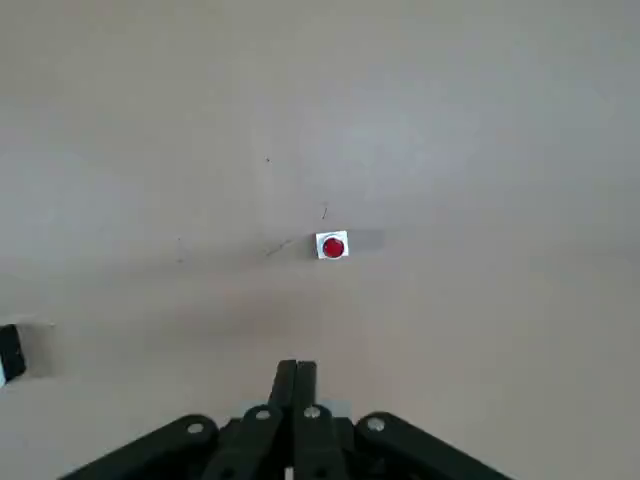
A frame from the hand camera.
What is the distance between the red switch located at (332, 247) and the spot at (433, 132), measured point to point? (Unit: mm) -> 203 mm
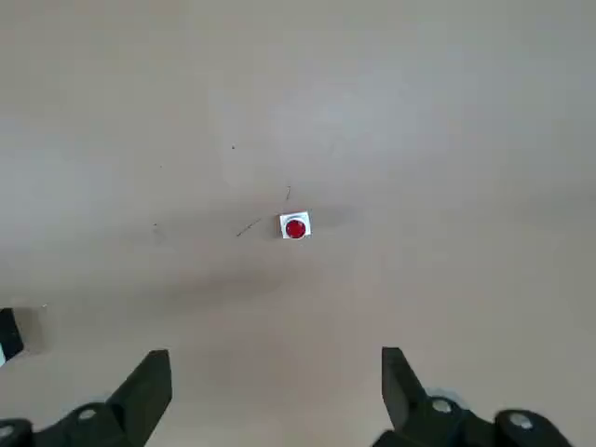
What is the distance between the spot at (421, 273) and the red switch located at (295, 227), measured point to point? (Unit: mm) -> 216 mm
